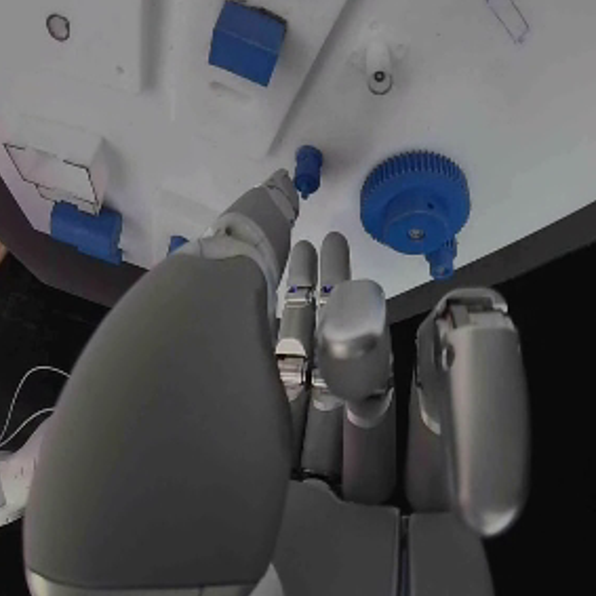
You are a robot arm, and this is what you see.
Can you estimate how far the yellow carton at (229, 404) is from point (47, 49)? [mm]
not found
Locate a toothed blue gear with one point.
(415, 196)
Calculate the distance from point (190, 142) to point (449, 135). [mm]
about 132 millimetres
